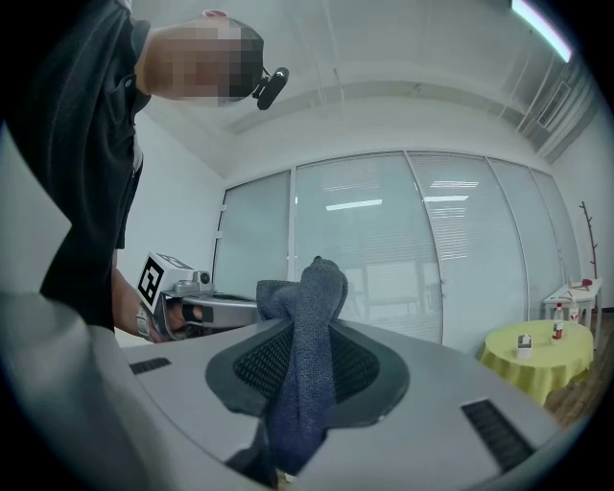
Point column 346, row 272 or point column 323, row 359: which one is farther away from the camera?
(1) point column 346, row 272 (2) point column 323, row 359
(1)
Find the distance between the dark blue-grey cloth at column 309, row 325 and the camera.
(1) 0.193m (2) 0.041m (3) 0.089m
(3)
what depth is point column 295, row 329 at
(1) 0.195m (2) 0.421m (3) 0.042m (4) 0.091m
(4)
